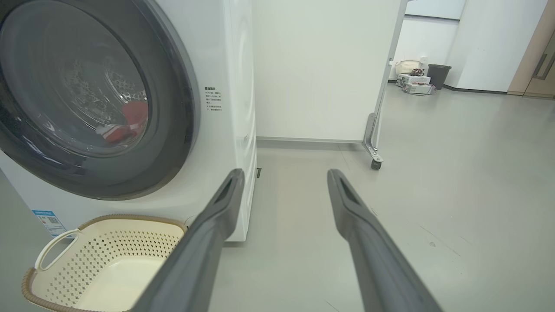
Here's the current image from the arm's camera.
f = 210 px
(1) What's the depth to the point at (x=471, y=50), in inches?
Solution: 85.1 in
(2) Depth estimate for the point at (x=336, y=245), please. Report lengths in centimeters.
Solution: 61.1 cm
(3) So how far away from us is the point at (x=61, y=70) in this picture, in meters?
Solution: 0.405 m
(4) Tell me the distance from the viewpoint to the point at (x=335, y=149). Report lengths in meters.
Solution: 1.119 m
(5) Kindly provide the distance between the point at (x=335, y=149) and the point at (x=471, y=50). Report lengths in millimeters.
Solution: 2322 mm
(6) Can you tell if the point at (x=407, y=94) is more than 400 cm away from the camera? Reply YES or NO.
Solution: NO
